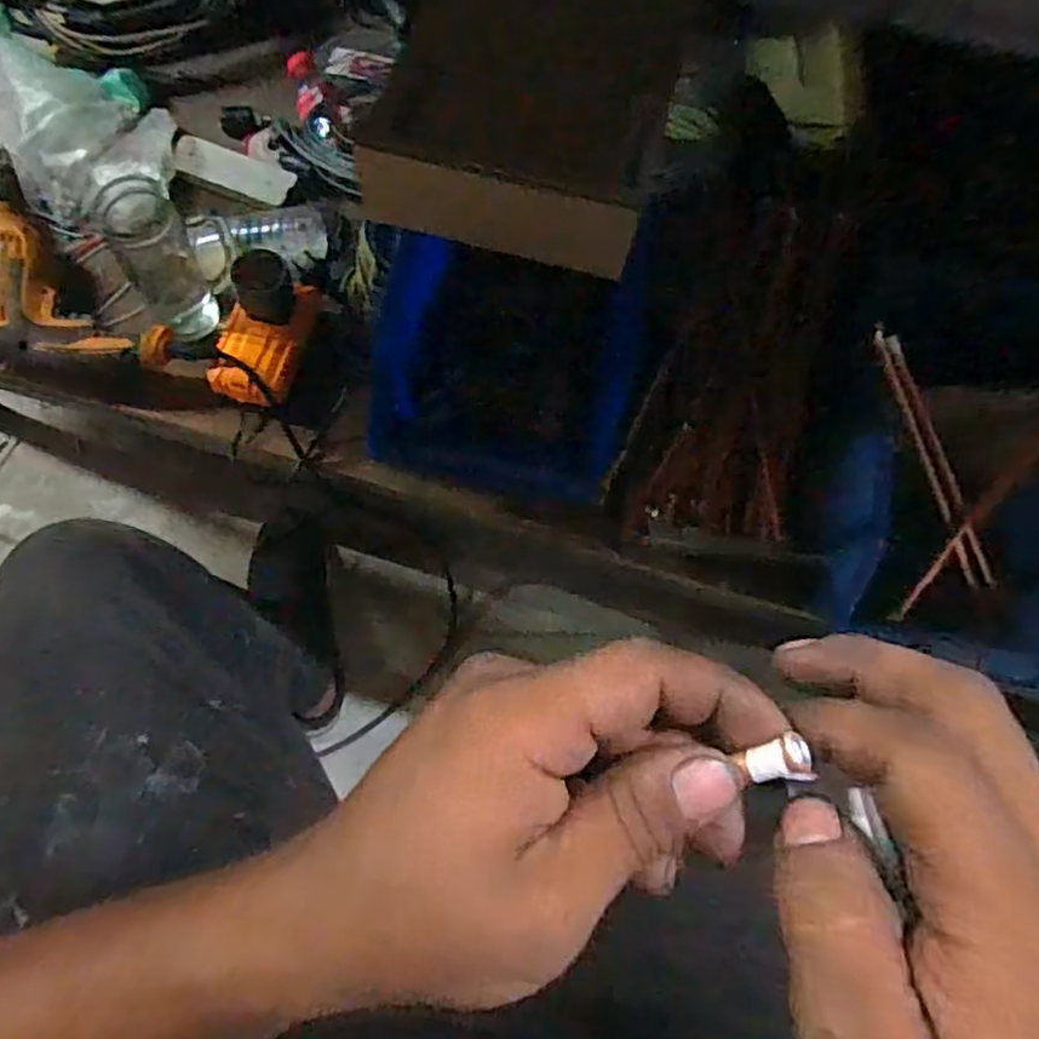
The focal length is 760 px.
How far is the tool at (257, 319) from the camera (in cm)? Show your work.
Opposite edges: (281, 257), (244, 406)
True span parallel to the image plane: about 14.6 cm
Span in pixels = sqrt((281 - 244)^2 + (406 - 257)^2) = 154 px
Depth = focal length * true span / span in pixels = 760 * 14.6 / 154 = 72.1 cm
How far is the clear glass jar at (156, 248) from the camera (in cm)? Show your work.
Opposite edges: (115, 179), (204, 340)
True span parallel to the image plane: about 17.5 cm
Span in pixels = sqrt((204 - 115)^2 + (340 - 179)^2) = 184 px
Depth = focal length * true span / span in pixels = 760 * 17.5 / 184 = 72.3 cm
